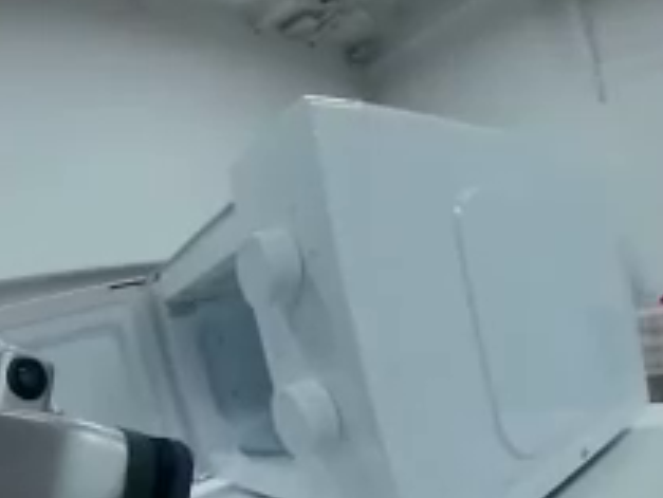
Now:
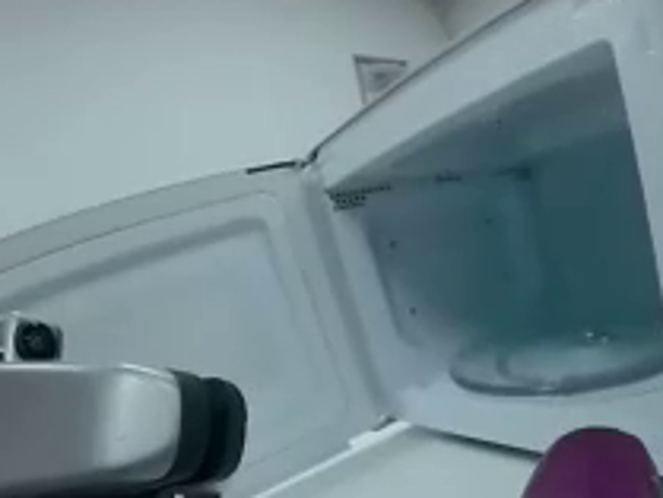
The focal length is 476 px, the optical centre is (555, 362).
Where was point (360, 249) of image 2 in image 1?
[190, 345]
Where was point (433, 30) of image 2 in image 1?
[362, 118]
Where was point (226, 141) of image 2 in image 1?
[155, 214]
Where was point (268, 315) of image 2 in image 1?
[119, 393]
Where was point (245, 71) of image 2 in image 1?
[179, 149]
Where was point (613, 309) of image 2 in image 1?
hidden
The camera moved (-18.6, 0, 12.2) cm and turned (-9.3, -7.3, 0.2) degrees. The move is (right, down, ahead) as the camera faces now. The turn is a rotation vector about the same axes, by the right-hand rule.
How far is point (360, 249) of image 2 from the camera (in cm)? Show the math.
Match in image 1: (190, 345)
Lens distortion: too large to triangulate
Depth ≈ 38.0 cm
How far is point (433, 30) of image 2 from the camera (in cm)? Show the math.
Match in image 1: (362, 118)
Lens distortion: too large to triangulate
Depth ≈ 283.9 cm
